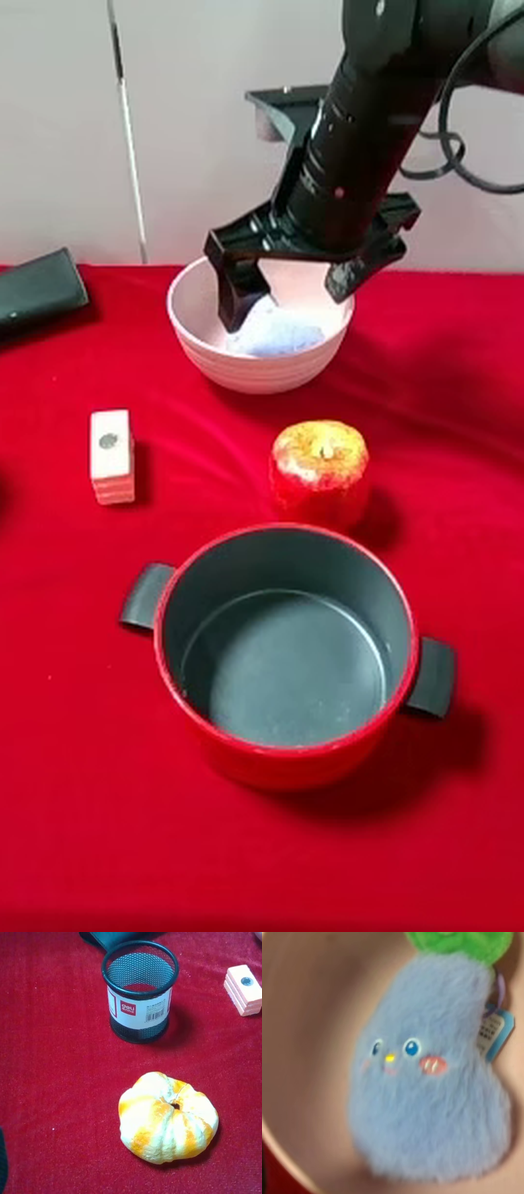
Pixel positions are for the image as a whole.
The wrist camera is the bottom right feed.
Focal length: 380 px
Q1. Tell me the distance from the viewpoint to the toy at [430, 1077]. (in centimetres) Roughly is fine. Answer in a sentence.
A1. From the lens, the toy at [430, 1077] is about 17 cm away.

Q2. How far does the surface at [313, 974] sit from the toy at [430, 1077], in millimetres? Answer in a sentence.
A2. The distance separating the toy at [430, 1077] and the surface at [313, 974] is roughly 75 mm.

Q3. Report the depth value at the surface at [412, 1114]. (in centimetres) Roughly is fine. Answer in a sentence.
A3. The distance between the lens and the surface at [412, 1114] is 17 cm.

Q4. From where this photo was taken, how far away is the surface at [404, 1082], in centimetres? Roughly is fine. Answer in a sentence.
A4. The surface at [404, 1082] is at a depth of 18 cm.

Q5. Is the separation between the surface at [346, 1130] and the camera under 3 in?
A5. no

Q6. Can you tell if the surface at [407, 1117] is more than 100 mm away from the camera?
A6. yes

